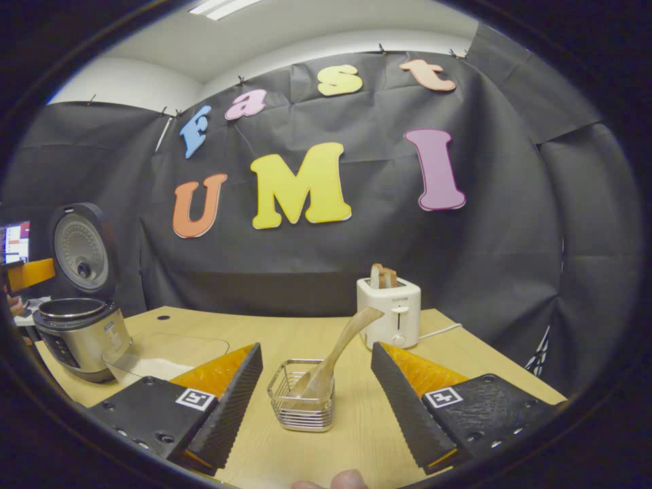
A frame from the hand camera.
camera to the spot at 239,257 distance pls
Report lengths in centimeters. Close to 79.3 cm.
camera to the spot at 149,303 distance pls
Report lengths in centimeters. Close to 94.9 cm.
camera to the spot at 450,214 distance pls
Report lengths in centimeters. Close to 61.1 cm.
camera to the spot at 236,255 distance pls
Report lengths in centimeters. Close to 79.6 cm.
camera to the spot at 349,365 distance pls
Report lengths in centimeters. Close to 40.0 cm.
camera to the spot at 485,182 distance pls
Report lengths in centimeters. Close to 55.6 cm.
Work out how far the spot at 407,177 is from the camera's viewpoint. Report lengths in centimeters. 63.8 cm from the camera.
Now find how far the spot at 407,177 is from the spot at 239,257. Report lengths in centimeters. Around 66.3 cm, point to point.
